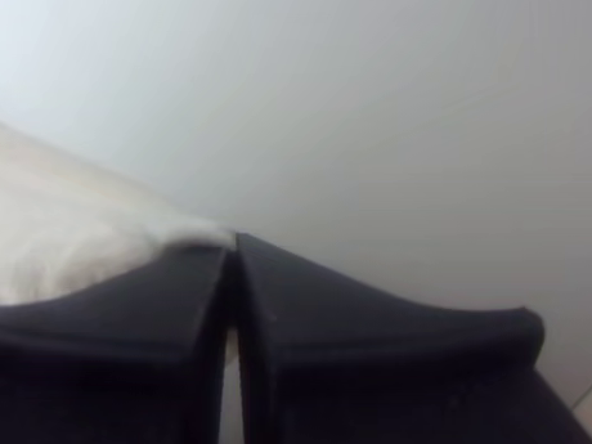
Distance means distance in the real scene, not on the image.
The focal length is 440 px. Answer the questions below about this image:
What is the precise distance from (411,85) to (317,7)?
16.2cm

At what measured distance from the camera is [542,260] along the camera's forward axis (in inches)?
23.37

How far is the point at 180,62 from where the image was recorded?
57.2 cm

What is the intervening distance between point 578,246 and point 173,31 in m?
0.689

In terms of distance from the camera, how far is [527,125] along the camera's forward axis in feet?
1.774

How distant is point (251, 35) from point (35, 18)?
0.382 m

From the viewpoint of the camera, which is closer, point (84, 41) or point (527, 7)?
point (527, 7)

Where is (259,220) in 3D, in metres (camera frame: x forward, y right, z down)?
(0.615, -0.051, -0.002)

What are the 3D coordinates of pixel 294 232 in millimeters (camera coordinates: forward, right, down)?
(615, -2, 14)

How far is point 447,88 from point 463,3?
119 mm

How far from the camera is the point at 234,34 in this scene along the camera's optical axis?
0.555 m

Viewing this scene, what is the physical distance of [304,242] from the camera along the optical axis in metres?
0.617

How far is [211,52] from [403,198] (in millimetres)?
330

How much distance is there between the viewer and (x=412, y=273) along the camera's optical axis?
0.614m

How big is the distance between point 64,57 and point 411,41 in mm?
523

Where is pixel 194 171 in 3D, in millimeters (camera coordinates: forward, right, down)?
(608, -142, -69)

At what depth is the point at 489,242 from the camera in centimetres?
59.3

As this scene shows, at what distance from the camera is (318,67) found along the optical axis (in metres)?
0.554

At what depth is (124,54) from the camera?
1.897 ft
